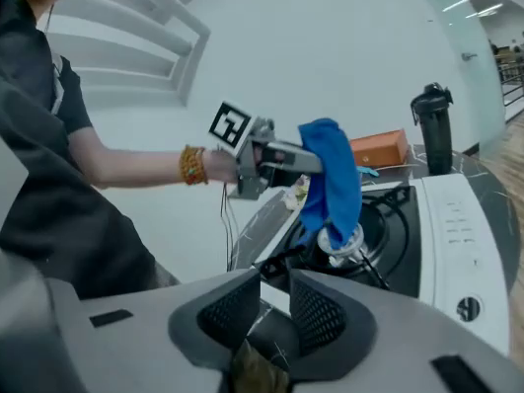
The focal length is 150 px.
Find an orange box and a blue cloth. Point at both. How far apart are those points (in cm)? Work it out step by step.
Orange box: pixel (386, 149), depth ≈ 41.0 cm
Blue cloth: pixel (336, 198), depth ≈ 20.8 cm
Offset across the image ≈ 31.6 cm
Depth offset = 41.0 − 20.8 = 20.2 cm
Total distance = √(offset across the image² + depth offset²) = √(31.6² + 20.2²) = 37.5 cm
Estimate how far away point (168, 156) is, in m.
0.232
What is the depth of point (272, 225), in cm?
50.3
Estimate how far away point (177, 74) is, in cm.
86.0
